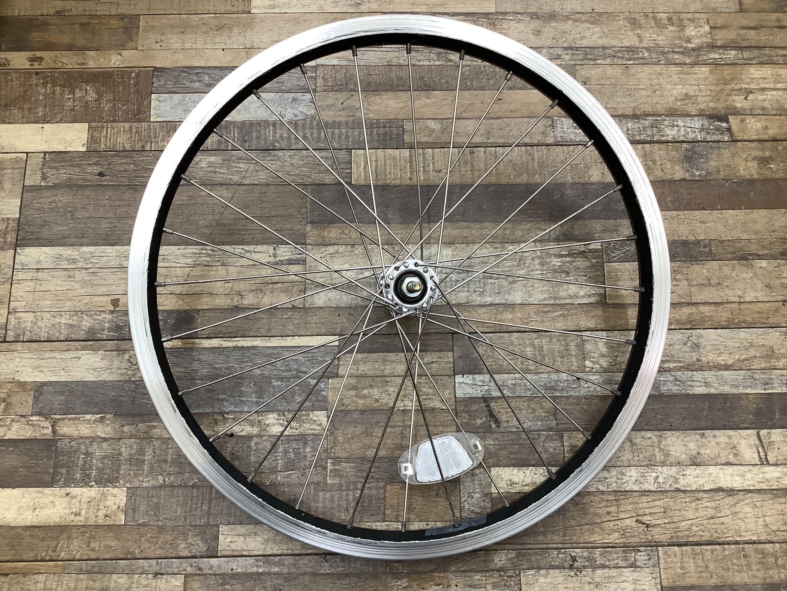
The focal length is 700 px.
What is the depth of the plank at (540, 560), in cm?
57.7
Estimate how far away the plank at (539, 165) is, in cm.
66.1
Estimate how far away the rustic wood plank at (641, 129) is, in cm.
66.8
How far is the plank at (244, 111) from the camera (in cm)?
69.1
